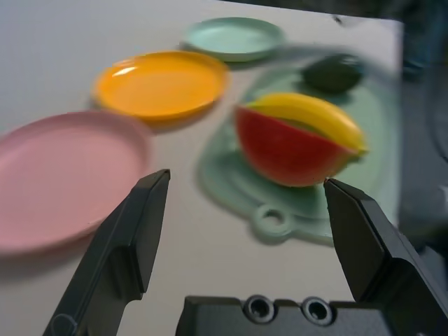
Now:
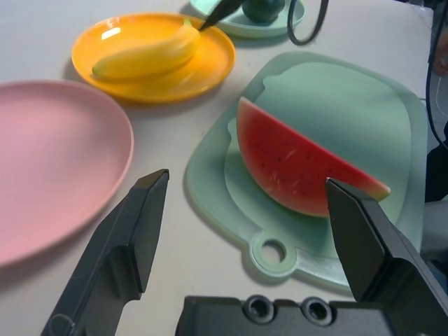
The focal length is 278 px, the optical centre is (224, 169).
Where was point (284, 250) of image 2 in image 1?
[282, 217]
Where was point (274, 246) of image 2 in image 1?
[274, 214]
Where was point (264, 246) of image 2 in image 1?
[265, 215]
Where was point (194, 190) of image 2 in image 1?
[203, 181]
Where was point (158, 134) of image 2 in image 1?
[169, 143]
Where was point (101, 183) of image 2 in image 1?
[127, 183]
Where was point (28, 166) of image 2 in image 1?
[66, 177]
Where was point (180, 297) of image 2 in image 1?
[201, 259]
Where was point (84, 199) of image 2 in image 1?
[114, 196]
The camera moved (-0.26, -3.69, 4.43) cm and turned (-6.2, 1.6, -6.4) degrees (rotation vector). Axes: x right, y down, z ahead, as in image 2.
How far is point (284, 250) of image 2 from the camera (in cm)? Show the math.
Same point in image 1: (282, 217)
Lens distortion: small
Corrected for the turn = (282, 217) rotated by (6.2, -1.6, 6.4) degrees = (269, 192)
Parallax in y = 192 - 250 = -58 px
Pixels from centre = 192 - 169 = 23 px
Depth = (focal length × move down - pixels from centre × move ahead) / parallax = (278 × (-3.69) - 23 × 4.43) / (-58) = (-1025.82 - 101.89) / (-58) = -1127.71 / (-58) = 19.4 cm
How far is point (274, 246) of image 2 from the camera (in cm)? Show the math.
Same point in image 1: (274, 214)
Lens distortion: small
Corrected for the turn = (274, 214) rotated by (6.2, -1.6, 6.4) degrees = (262, 188)
Parallax in y = 188 - 246 = -58 px
Pixels from centre = 188 - 169 = 19 px
Depth = (focal length × move down - pixels from centre × move ahead) / parallax = (278 × (-3.69) - 19 × 4.43) / (-58) = (-1025.82 - 84.17) / (-58) = -1109.99 / (-58) = 19.1 cm
